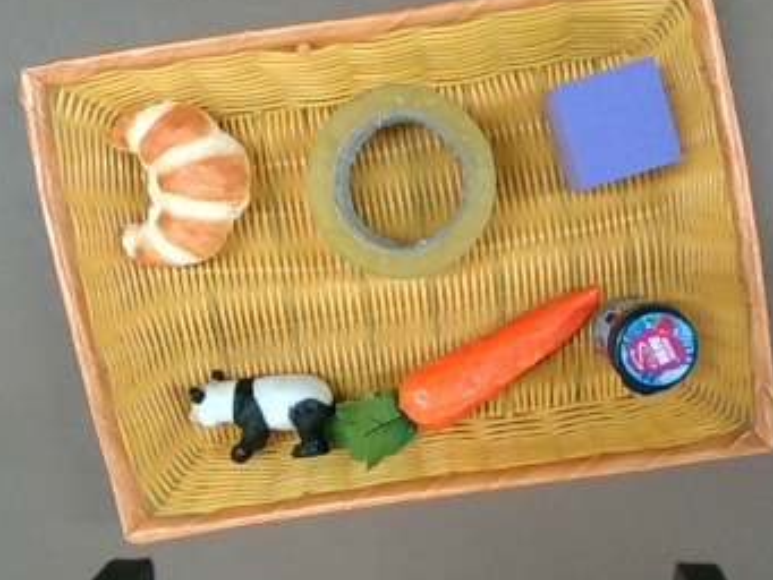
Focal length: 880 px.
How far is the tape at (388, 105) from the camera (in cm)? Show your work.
Real span: about 10.9 cm
Edge pixels: (402, 87), (402, 277)
Apparent span = 277 - 87 = 190 px
Distance from the camera = focal length * real span / apparent span = 880 * 10.9 / 190 = 50.5 cm
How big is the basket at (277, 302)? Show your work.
Real span: about 39.5 cm
Edge pixels: (66, 308), (748, 205)
Apparent span = sqrt((748 - 66)^2 + (308 - 205)^2) = 690 px
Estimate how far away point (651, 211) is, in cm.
55.9
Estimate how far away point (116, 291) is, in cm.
53.2
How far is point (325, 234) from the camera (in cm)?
51.3
